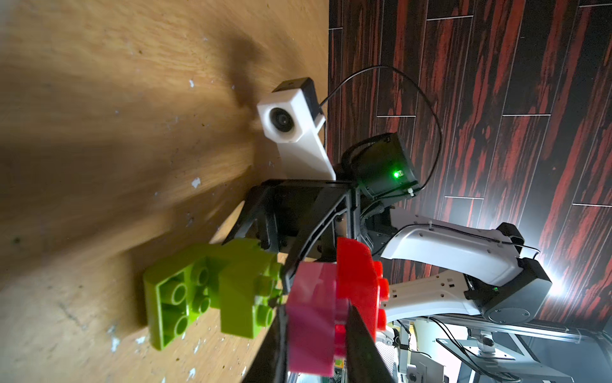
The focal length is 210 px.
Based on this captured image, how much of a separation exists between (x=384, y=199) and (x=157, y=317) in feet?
0.702

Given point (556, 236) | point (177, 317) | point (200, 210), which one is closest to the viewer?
point (177, 317)

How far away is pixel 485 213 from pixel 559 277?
30.5cm

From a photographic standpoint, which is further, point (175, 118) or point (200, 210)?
point (200, 210)

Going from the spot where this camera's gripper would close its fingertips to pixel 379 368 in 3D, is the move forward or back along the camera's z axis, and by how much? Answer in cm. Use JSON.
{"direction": "back", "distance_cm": 3.2}

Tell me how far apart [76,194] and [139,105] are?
0.046 metres

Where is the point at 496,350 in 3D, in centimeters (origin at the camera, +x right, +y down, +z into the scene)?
(65.9, 52.7, 77.1)

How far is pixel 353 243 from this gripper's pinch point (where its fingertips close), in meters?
0.047

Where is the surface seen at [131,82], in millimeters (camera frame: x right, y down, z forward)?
(-84, -48, 99)

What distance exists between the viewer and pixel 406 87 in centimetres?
63.4

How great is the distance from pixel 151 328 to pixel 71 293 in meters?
0.038

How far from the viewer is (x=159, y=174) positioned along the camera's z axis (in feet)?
0.378

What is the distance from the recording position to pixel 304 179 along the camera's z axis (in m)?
0.213

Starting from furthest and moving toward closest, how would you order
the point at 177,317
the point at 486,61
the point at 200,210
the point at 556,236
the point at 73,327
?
the point at 556,236, the point at 486,61, the point at 200,210, the point at 177,317, the point at 73,327

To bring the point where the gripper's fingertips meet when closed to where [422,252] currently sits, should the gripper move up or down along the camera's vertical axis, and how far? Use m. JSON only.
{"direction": "down", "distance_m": 0.026}

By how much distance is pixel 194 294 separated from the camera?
4.71 inches

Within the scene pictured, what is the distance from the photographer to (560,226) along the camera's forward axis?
642mm

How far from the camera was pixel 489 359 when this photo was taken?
742mm

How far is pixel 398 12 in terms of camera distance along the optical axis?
59.0 centimetres

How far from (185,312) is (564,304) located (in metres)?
1.098

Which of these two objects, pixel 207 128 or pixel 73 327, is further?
pixel 207 128

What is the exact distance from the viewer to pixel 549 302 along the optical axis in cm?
70.6

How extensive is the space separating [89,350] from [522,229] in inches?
37.09

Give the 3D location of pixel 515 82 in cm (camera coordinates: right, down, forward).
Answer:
(54.3, -28.1, 57.5)

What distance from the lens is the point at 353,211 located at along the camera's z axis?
199 mm

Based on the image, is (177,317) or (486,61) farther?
(486,61)

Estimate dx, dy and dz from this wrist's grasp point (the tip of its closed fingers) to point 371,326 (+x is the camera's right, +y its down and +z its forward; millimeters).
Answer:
(28, 10, 9)
